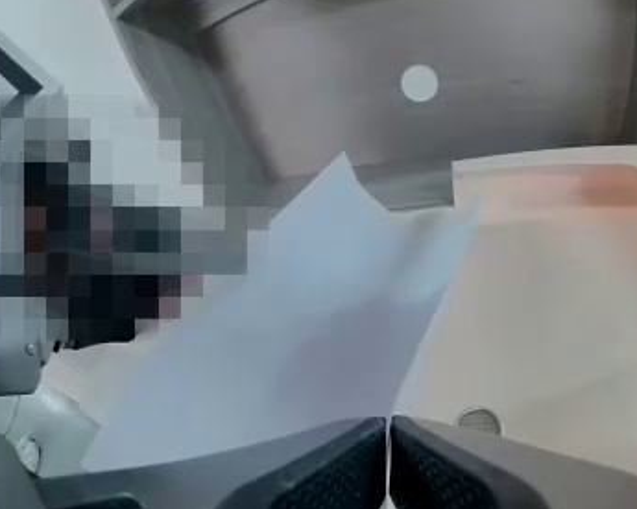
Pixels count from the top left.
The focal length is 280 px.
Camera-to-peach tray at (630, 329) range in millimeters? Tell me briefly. 114 millimeters.
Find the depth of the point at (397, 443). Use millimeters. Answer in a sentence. The point at (397, 443) sits about 85 millimeters away.
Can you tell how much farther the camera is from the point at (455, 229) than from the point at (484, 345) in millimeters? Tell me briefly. 94 millimeters farther.
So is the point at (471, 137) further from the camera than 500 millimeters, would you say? No
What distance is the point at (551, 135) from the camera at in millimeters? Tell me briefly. 293 millimeters.
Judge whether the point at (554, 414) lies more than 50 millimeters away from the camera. Yes
